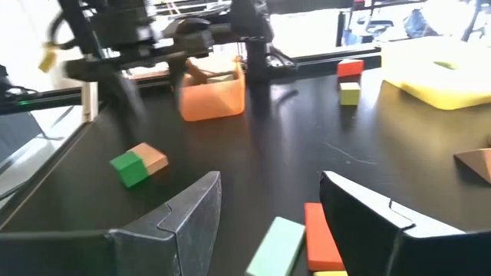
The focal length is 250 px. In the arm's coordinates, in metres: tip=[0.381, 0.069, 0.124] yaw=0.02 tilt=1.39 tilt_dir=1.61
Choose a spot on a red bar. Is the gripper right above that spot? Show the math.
Red bar: pixel (322, 238)
Where the gripper would land: below the picture
Error right in the picture ≈ 0.039 m
Error up in the picture ≈ 0.054 m
Picture right, in the arm's axes = (cos(yaw), sin(yaw)) = (cos(0.02), sin(0.02)) = (1.000, 0.020)
Picture up, in the arm's axes = (-sin(yaw), cos(yaw)) = (-0.020, 1.000)
Move = error right × picture right + error up × picture up = 0.039 × (1.000, 0.020) + 0.054 × (-0.020, 1.000) = (0.038, 0.055) m
New position = tip + move = (0.381, 0.069) + (0.038, 0.055) = (0.419, 0.124) m
Length of the move = √(0.038² + 0.055²) = 0.067 m
Lined up (within 0.02 m)? 0.067 ≥ 0.02, so no
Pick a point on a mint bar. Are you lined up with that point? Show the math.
Mint bar: pixel (272, 244)
Where the gripper would land: below the picture
Error right in the picture ≈ -0.004 m
Error up in the picture ≈ 0.051 m
Picture right, in the arm's axes = (cos(yaw), sin(yaw)) = (cos(0.02), sin(0.02)) = (1.000, 0.020)
Picture up, in the arm's axes = (-sin(yaw), cos(yaw)) = (-0.020, 1.000)
Move = error right × picture right + error up × picture up = -0.004 × (1.000, 0.020) + 0.051 × (-0.020, 1.000) = (-0.005, 0.051) m
New position = tip + move = (0.381, 0.069) + (-0.005, 0.051) = (0.376, 0.120) m
Length of the move = √((-0.005)² + 0.051²) = 0.051 m
Lined up (within 0.02 m)? 0.051 ≥ 0.02, so no
